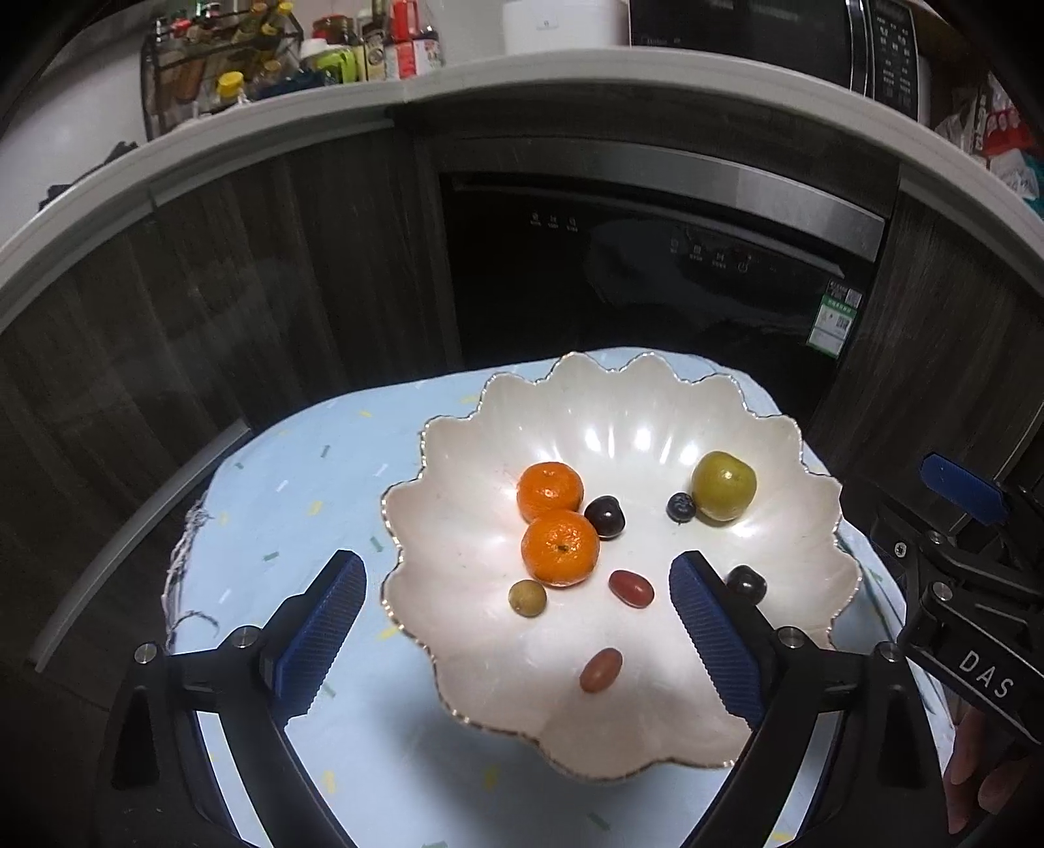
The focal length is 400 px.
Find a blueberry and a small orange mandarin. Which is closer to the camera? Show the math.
Blueberry: at (603, 511), depth ≈ 25.4 cm
Small orange mandarin: at (560, 543), depth ≈ 22.4 cm
Compare the depths: 22.4 < 25.4
Answer: small orange mandarin
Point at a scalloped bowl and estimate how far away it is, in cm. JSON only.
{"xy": [636, 428], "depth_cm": 30.5}
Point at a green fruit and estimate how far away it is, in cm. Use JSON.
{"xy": [723, 481], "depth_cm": 23.9}
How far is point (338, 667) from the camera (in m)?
0.21
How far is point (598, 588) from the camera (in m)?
0.24
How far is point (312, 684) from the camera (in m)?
0.07
